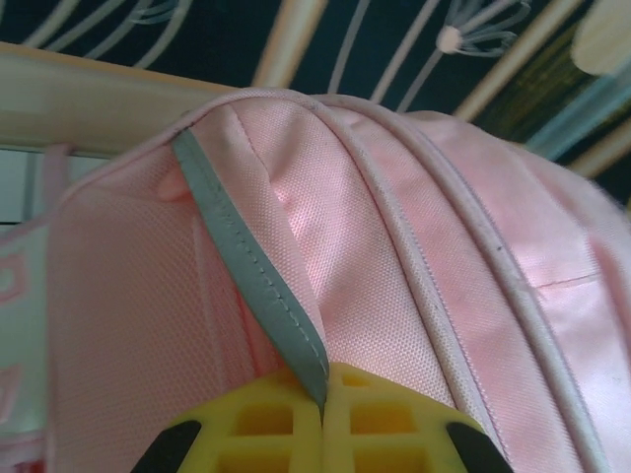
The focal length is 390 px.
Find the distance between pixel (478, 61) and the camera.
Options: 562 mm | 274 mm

562 mm

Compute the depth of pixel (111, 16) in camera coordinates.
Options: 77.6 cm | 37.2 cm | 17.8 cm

37.2 cm

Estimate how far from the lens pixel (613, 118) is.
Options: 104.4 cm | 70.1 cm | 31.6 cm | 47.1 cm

70.1 cm

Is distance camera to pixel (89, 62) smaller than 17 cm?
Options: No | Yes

No

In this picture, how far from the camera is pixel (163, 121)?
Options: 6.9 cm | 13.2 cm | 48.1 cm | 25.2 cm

48.1 cm

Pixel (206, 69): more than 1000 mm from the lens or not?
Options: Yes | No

No

